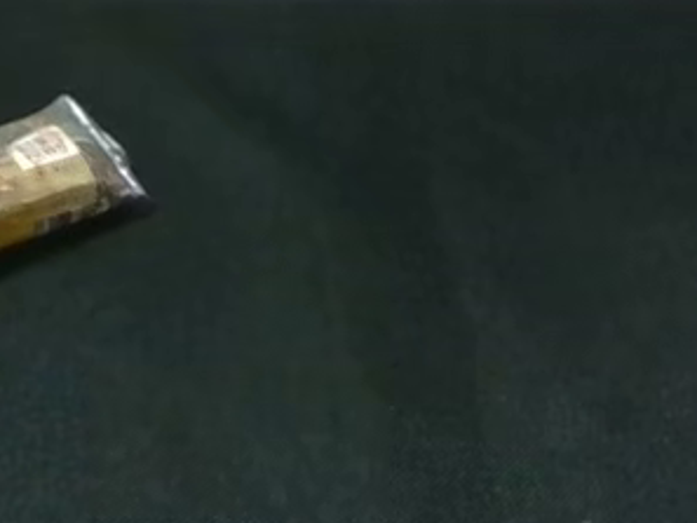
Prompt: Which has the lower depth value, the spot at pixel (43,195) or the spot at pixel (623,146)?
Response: The spot at pixel (43,195)

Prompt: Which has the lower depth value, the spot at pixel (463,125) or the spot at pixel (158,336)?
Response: The spot at pixel (158,336)

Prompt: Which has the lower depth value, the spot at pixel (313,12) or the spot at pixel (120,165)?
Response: The spot at pixel (120,165)

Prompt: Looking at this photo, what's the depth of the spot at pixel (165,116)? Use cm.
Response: Approx. 59.3 centimeters

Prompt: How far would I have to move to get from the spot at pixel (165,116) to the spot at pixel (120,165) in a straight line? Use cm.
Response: Approx. 5.1 centimeters

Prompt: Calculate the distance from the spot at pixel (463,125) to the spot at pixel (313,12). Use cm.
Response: Approx. 9.7 centimeters

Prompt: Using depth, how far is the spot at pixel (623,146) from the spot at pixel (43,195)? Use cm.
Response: Approx. 24.2 centimeters

